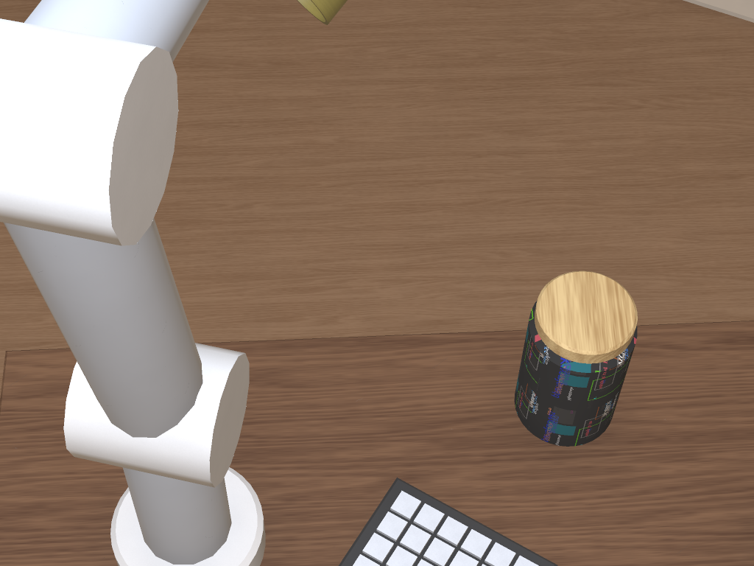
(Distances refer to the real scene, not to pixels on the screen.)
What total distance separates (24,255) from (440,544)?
45.4 centimetres

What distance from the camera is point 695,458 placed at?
3.330ft

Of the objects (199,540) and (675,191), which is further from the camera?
(675,191)

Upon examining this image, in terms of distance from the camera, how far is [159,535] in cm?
89.1

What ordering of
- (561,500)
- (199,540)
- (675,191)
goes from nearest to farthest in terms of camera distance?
(199,540), (561,500), (675,191)

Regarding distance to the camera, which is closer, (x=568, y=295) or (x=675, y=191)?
(x=568, y=295)

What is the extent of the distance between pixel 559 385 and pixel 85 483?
13.79 inches

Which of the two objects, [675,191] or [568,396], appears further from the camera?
[675,191]

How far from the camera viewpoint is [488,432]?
3.364 feet

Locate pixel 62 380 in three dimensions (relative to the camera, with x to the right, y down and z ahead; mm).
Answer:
(-241, 75, 1045)

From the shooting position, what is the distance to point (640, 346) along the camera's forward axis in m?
1.072

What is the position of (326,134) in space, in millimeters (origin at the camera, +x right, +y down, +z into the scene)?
(-84, -247, 2281)

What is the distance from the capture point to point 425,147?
226.7 centimetres

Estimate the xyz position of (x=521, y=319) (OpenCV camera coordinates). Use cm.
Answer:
(21.9, 5.5, 207.3)

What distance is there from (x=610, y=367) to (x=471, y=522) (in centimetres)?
14.9

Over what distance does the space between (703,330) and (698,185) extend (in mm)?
1195

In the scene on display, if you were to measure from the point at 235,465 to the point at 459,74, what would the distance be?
4.808 feet

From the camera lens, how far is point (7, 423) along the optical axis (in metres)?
1.023

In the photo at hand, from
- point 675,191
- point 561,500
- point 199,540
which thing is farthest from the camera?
point 675,191

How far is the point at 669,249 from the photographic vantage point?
215.3cm

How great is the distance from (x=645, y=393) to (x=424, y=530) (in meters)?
0.211

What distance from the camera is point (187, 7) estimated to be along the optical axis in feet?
2.024

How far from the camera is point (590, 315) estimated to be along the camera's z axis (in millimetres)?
930
